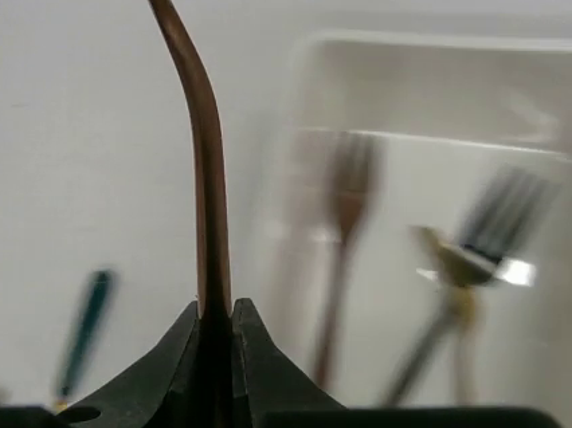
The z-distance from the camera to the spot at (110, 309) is 13 in.
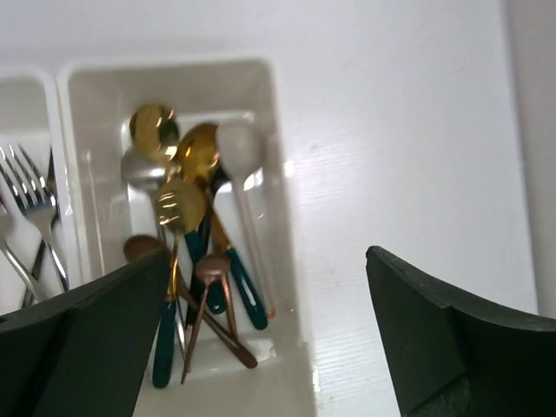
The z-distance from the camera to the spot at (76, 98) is 9 in.
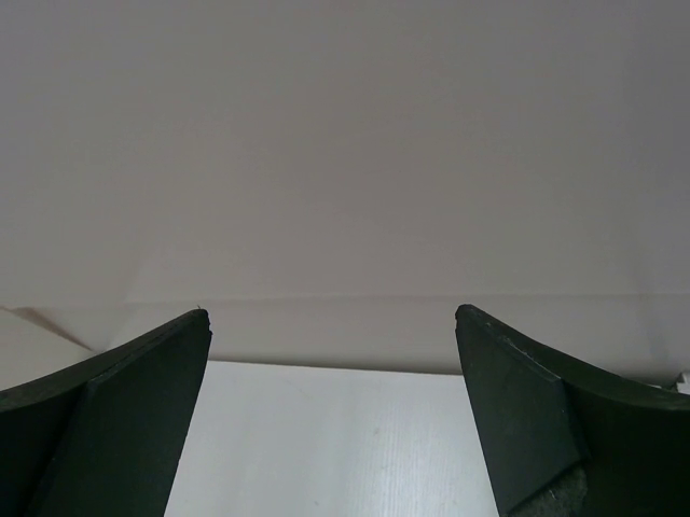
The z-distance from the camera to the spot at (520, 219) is 10 in.
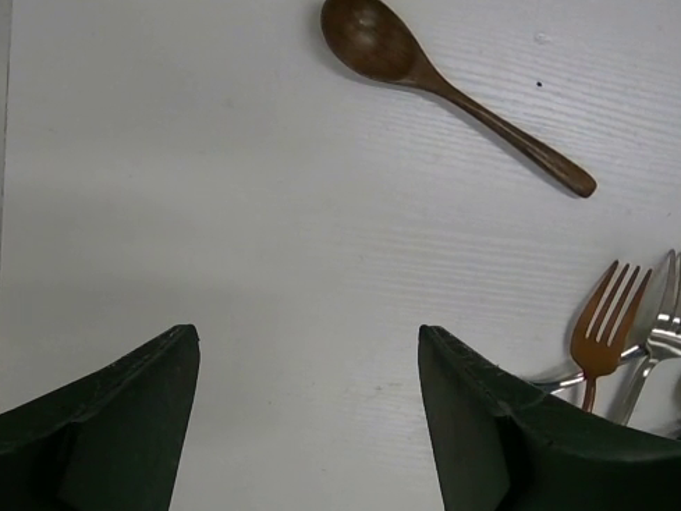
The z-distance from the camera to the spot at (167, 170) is 10 in.
